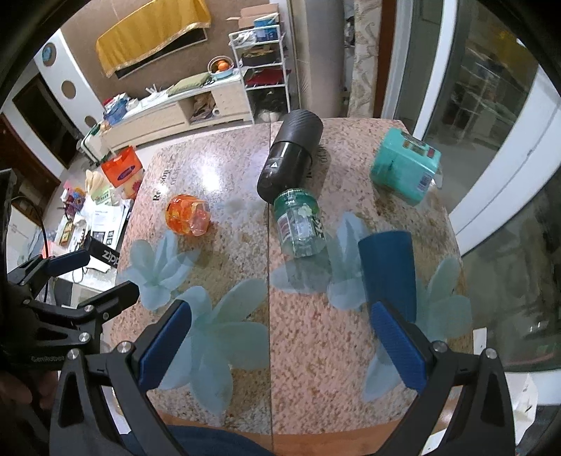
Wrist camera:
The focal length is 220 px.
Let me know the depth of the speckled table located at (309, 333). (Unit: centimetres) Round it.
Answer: 26 cm
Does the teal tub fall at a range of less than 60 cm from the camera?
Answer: yes
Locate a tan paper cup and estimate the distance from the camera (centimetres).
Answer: I can't spot any tan paper cup.
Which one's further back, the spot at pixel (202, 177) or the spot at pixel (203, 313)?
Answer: the spot at pixel (202, 177)
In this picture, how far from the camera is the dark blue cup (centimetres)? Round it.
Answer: 22 cm
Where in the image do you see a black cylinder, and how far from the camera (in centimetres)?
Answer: (291, 154), 30 cm
